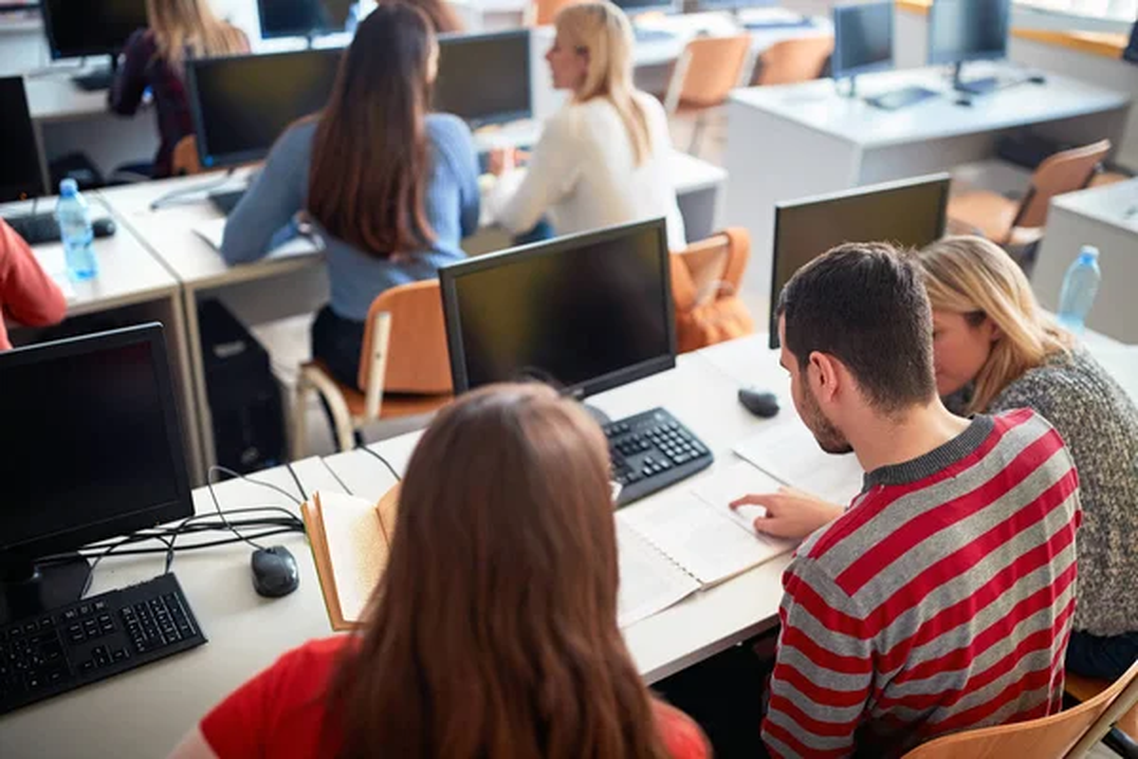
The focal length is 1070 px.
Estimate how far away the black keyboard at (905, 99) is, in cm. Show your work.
Edges: (870, 105), (933, 90)
Actual size ≈ 26.3 cm
Size in pixels = √((933 − 870)² + (105 − 90)²) = 65 px
Depth = focal length × actual size / size in pixels = 1070 × 26.3 / 65 = 432.9 cm
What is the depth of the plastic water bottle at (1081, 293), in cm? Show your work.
Edges: (1092, 245), (1067, 328)
Actual size ≈ 21.3 cm
Size in pixels = √((1092 − 1067)² + (328 − 245)²) = 87 px
Depth = focal length × actual size / size in pixels = 1070 × 21.3 / 87 = 262.0 cm
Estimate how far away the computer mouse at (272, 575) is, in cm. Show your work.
Edges: (275, 546), (275, 598)
Actual size ≈ 7.8 cm
Size in pixels = 598 − 546 = 52 px
Depth = focal length × actual size / size in pixels = 1070 × 7.8 / 52 = 160.5 cm
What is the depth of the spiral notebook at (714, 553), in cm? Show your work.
Edges: (624, 627), (781, 485)
Actual size ≈ 33.8 cm
Size in pixels = √((781 − 624)² + (627 − 485)²) = 212 px
Depth = focal length × actual size / size in pixels = 1070 × 33.8 / 212 = 170.6 cm
